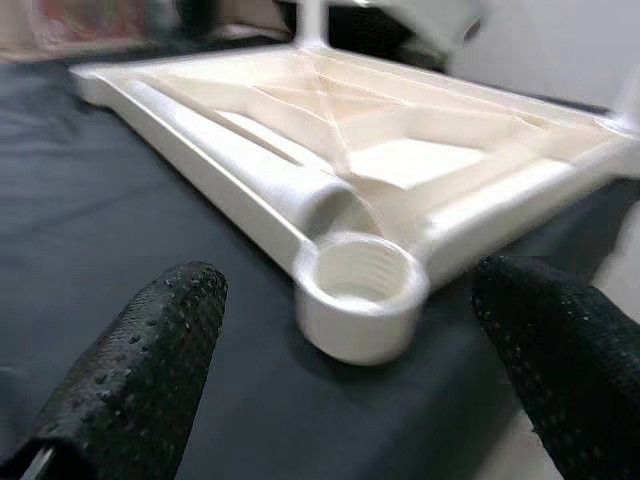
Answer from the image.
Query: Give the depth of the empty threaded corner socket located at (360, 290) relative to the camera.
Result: Approximately 21.6 cm
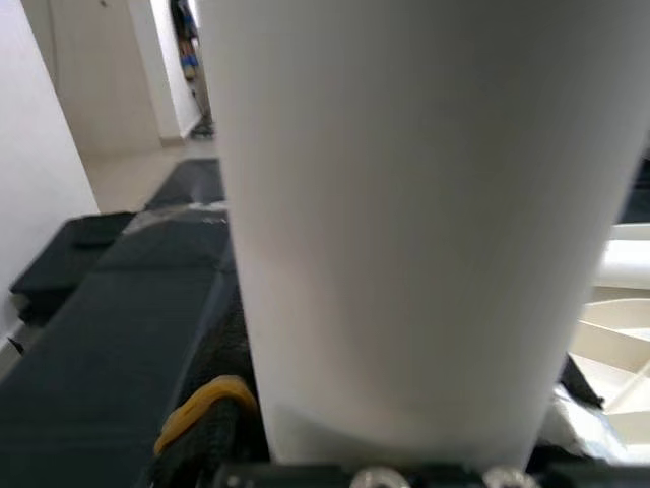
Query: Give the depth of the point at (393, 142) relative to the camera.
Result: Approximately 4.4 cm
